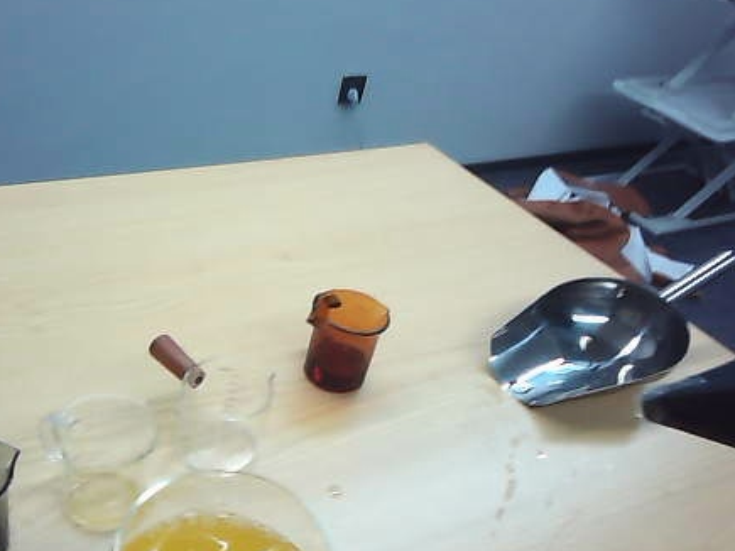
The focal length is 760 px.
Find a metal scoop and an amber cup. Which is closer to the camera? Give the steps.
Metal scoop: pixel (590, 338), depth ≈ 68.5 cm
Amber cup: pixel (345, 342), depth ≈ 56.2 cm
Comparison: 56.2 < 68.5
Closer: amber cup
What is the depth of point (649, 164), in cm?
328.2
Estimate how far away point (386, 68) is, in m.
2.365
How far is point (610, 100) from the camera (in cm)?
305.3
